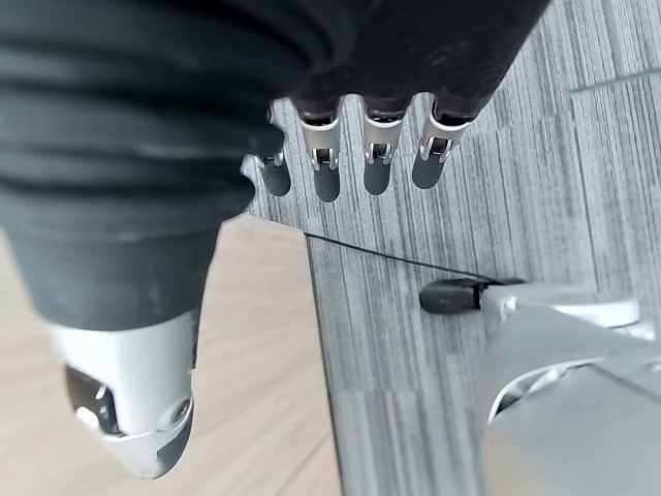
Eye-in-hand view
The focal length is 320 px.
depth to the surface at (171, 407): 7.5 cm
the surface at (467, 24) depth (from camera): 6.2 cm
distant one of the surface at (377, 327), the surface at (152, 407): the surface at (377, 327)
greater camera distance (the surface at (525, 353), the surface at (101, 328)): the surface at (525, 353)
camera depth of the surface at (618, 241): 53.0 cm
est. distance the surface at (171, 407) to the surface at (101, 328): 2.8 cm
